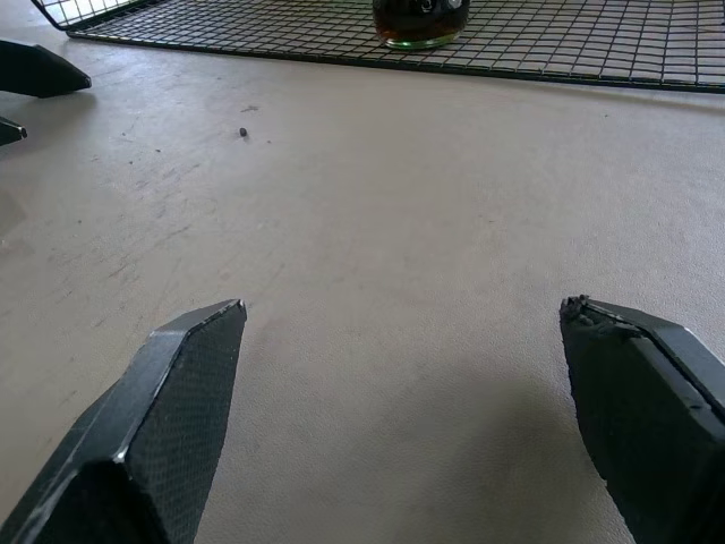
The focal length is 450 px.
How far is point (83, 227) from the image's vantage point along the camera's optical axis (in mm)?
167

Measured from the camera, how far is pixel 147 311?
13.1cm

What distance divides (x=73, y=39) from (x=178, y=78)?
0.537 ft

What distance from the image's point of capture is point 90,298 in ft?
0.45

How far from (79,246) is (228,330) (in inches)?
3.93

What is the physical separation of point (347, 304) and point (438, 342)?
2.8 cm

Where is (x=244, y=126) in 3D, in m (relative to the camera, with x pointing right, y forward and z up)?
(-0.054, 0.211, 0.068)

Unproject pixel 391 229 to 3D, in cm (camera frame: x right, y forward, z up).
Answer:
(1.1, 14.5, 1.3)

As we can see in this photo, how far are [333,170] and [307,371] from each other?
0.09 meters

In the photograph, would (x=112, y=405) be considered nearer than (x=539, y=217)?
Yes

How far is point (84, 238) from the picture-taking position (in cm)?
16.1

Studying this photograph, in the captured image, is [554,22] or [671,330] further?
[554,22]

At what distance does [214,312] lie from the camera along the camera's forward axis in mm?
90

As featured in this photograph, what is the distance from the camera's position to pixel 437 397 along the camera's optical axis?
3.97 inches

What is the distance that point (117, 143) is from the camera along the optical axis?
213mm

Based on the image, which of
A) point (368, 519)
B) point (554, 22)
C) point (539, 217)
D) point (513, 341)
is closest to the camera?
point (368, 519)

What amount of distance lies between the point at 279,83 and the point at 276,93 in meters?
0.01

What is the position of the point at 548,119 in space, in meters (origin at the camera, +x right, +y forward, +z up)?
(0.079, 0.183, 0.062)

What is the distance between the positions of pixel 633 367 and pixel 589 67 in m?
0.19

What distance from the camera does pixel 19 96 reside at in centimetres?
27.2

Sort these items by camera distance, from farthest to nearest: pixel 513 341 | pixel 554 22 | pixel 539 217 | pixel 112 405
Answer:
pixel 554 22 → pixel 539 217 → pixel 513 341 → pixel 112 405

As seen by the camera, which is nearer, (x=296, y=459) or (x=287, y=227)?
(x=296, y=459)

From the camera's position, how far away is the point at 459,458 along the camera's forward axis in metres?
0.09
